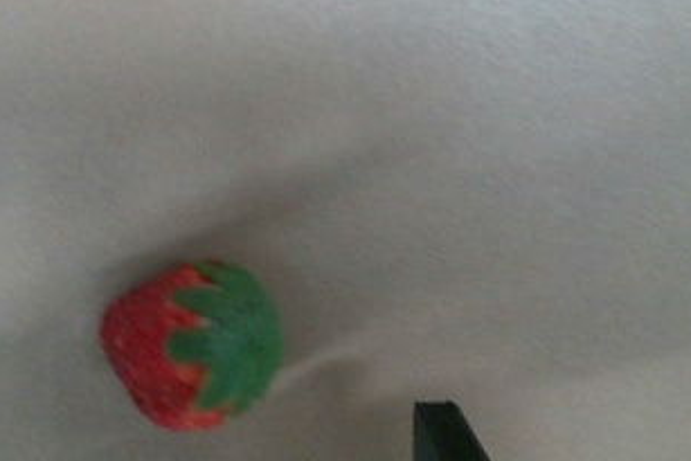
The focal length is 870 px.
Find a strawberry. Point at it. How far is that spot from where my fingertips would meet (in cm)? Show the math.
Where the fingertips would meet: at (159, 421), depth ~ 16.4 cm
Strawberry: at (194, 336), depth ~ 16.0 cm
Forward = object depth - fingertip depth = 16.0 - 16.4 = -0.4 cm
Right of the fingertips ~ 0.7 cm
Down from the fingertips ~ -1.7 cm
Distance = sqrt(forward**2 + right**2 + down**2) = sqrt((-0.4)**2 + 0.7**2 + (-1.7)**2) = 1.9 cm
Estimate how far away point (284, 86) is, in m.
0.178
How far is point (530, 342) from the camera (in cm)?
17.6
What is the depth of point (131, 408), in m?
0.188
